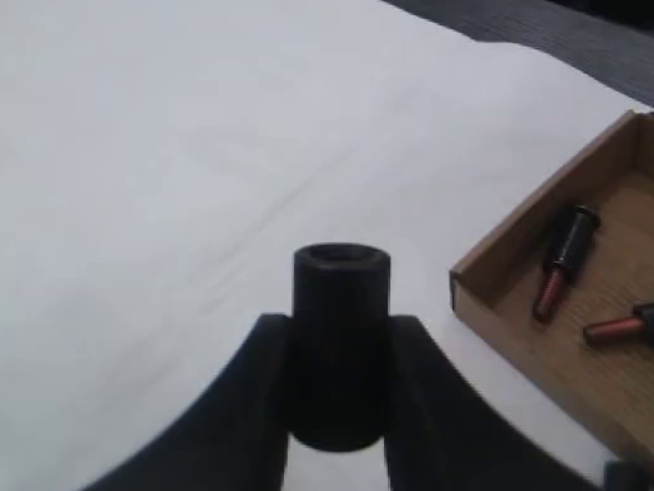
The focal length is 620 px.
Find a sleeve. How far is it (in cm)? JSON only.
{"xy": [340, 294], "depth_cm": 10.5}
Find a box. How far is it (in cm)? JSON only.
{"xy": [529, 300], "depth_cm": 33.2}
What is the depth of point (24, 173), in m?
0.44
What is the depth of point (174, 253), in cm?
38.2
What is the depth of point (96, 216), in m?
0.41
